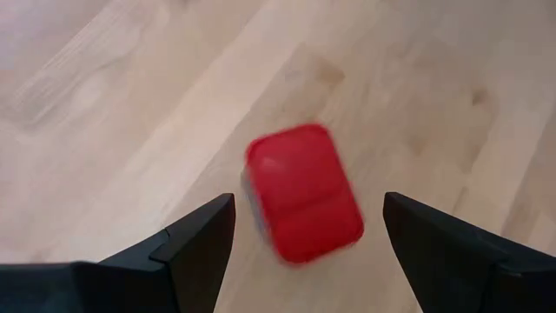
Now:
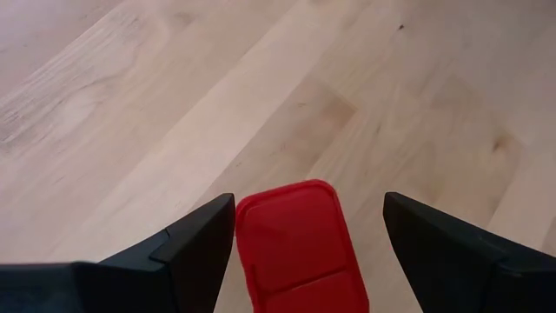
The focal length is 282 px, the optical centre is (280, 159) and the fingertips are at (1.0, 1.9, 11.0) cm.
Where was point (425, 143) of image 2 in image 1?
[410, 100]
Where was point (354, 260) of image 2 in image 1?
[349, 188]
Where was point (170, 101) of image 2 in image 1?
[176, 76]
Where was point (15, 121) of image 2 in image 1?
[41, 100]
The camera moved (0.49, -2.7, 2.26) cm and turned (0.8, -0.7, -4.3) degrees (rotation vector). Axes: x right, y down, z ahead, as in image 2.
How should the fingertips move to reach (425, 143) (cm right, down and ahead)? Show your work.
Same point in image 1: (410, 100)
Lens distortion: small
Without the rotation = (410, 100) rotated by (-0.8, 0.7, 4.3) degrees = (418, 114)
Disparity in y = 114 - 143 = -29 px
Pixels from centre = 114 - 159 = -45 px
Depth = (focal length · move down - pixels from centre · move ahead) / disparity = (282 · (-2.7) - (-45) · 2.26) / (-29) = (-761.4 - (-101.7)) / (-29) = -659.7 / (-29) = 22.7 cm
Right of the camera ≈ 11.8 cm
Down from the camera ≈ -1.2 cm
From the fingertips = (right, down, depth) - fingertips = (11.8, -1.2, 22.7) - (1.0, 1.9, 11.0) = (10.8, -3.1, 11.7) cm
Is that point where the fingertips would close? no
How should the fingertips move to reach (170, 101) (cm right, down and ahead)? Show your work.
Same point in image 1: (176, 76)
Lens distortion: small
Without the rotation = (176, 76) rotated by (-0.8, 0.7, 4.3) degrees = (187, 73)
Disparity in y = 73 - 101 = -28 px
Pixels from centre = 73 - 159 = -86 px
Depth = (focal length · move down - pixels from centre · move ahead) / disparity = (282 · (-2.7) - (-86) · 2.26) / (-28) = (-761.4 - (-194.36)) / (-28) = -567.04 / (-28) = 20.3 cm
Right of the camera = (x - centre x) · depth / focal length = (170 - 280) · 20.3 / 282 = -7.9 cm
Down from the camera = (y - centre y) · depth / focal length = (101 - 159) · 20.3 / 282 = -4.2 cm
From the fingertips = (right, down, depth) - fingertips = (-7.9, -4.2, 20.3) - (1.0, 1.9, 11.0) = (-8.9, -6.1, 9.3) cm
Is that point where the fingertips would close? no
